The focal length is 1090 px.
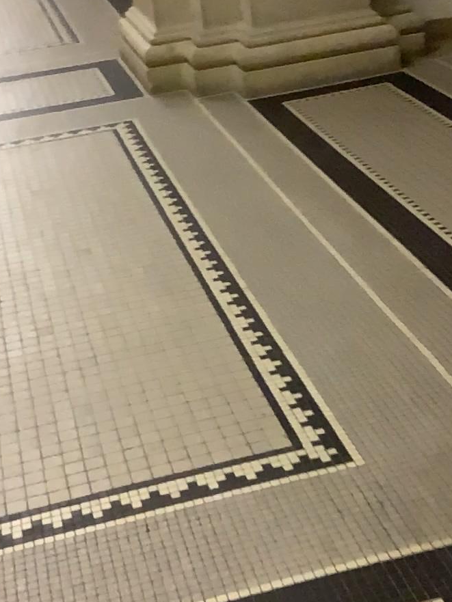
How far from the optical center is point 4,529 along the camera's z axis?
7.13 ft

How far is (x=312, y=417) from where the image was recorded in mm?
2420

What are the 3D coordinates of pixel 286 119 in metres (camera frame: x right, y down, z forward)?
(0.24, -0.73, 4.38)

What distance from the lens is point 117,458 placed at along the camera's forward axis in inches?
92.8

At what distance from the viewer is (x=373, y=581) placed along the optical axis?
1934mm

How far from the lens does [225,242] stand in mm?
3339

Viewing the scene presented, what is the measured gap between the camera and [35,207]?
3.81m

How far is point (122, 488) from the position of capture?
2.25 m

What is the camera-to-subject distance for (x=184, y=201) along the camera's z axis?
12.1 ft

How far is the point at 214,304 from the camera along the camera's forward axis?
2.97 metres
